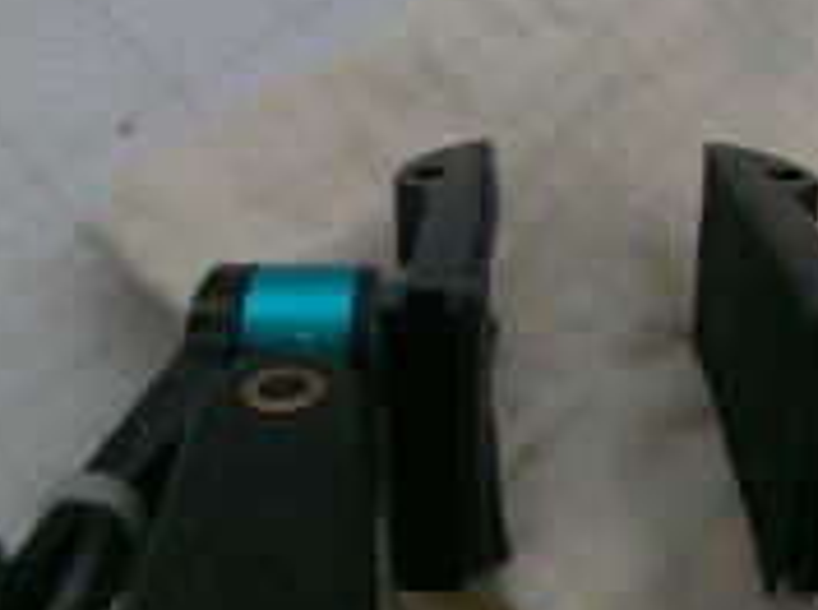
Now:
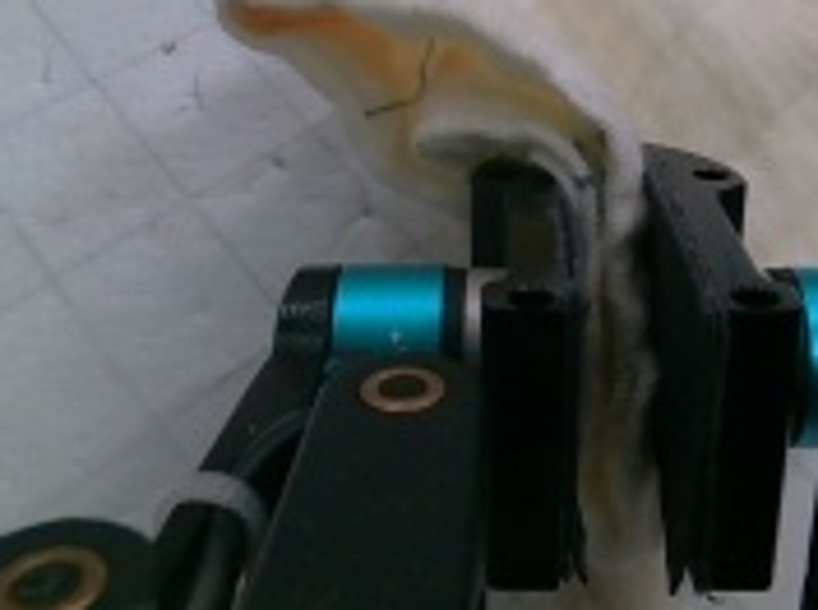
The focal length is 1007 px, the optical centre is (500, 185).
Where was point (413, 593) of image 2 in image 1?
on the gripper
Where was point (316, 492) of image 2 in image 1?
on the gripper
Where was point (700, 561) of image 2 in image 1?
on the gripper
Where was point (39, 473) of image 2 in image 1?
out of view
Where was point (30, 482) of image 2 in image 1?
out of view
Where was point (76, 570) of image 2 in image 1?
on the gripper
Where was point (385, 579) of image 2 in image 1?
on the gripper
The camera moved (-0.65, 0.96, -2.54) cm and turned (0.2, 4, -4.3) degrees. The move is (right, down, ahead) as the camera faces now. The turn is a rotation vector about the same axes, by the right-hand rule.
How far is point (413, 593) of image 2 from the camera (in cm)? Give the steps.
In image 1: it moves with the camera, so can't triangulate
Estimated depth ~ 5.3 cm
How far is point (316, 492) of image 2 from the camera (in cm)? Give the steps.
In image 1: it moves with the camera, so can't triangulate
Estimated depth ~ 6.1 cm
